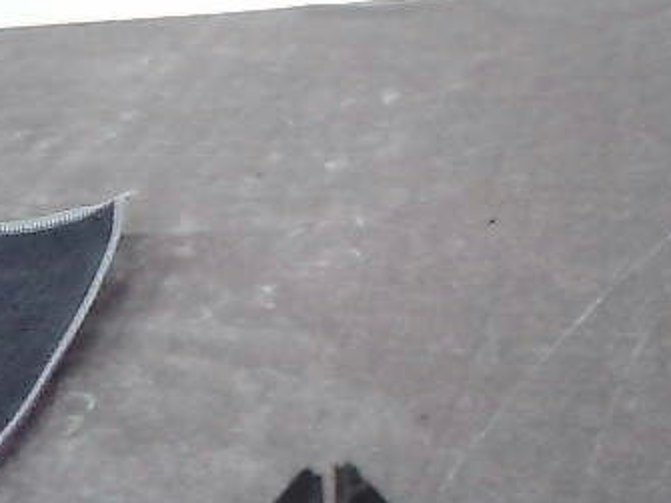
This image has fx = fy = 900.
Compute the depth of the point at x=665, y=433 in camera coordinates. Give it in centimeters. 28.4 cm
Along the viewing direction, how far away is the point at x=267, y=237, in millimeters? 423 mm
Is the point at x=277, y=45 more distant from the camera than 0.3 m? yep
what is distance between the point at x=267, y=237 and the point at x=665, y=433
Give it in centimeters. 20.4 cm
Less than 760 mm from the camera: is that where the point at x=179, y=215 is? yep
